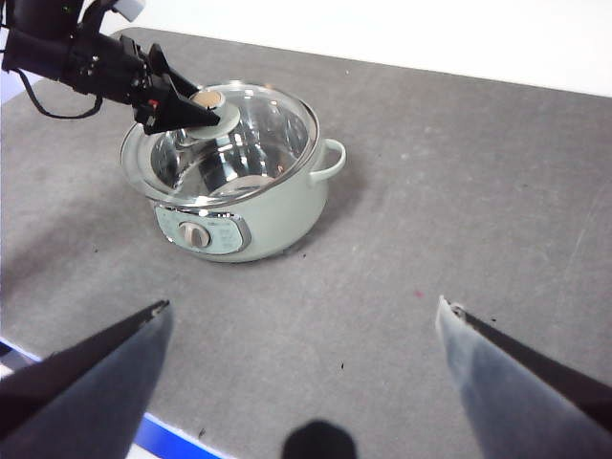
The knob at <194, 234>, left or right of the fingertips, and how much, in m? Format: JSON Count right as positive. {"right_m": -0.138}
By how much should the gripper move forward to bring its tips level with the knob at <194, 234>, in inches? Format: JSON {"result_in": 13.8}
